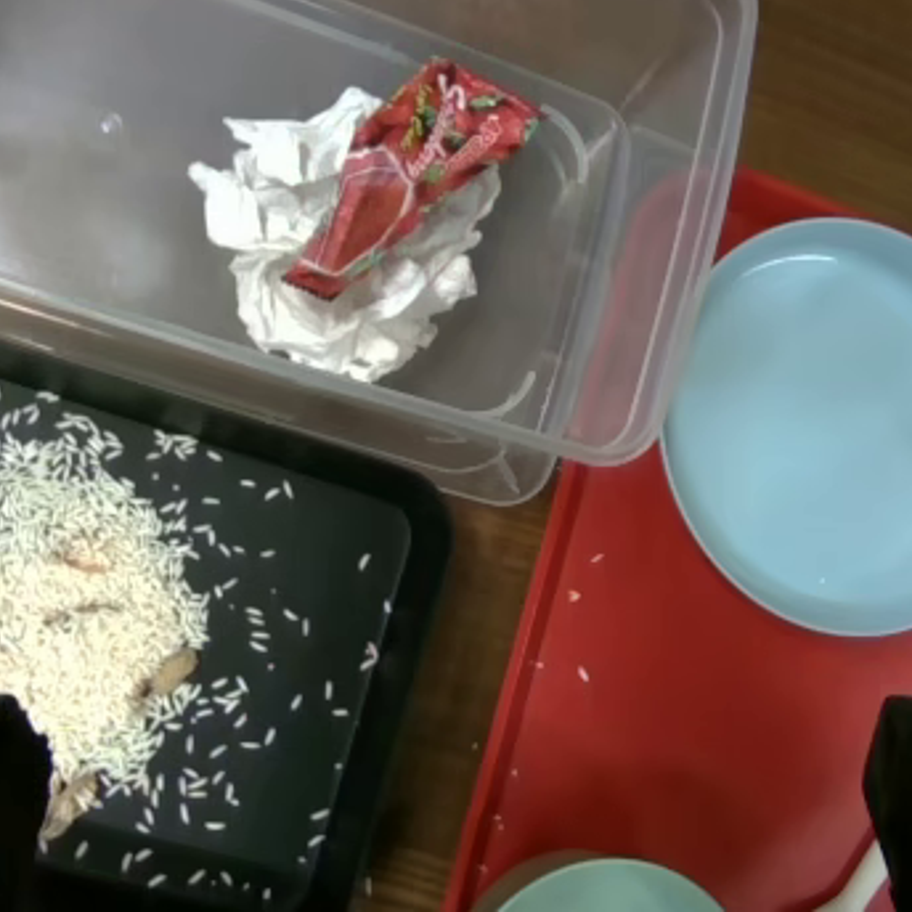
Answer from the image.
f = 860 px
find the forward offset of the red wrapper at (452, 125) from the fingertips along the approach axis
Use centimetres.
29.4 cm more.
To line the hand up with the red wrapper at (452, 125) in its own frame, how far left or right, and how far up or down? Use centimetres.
Go 0.3 cm to the left and 3.2 cm up.
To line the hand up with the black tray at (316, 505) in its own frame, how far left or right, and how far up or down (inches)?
Aligning the claw with the black tray at (316, 505) in the tool frame takes 2.2 in to the left and 4.1 in down.
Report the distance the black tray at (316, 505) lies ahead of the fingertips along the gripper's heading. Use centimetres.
About 22.6 cm.
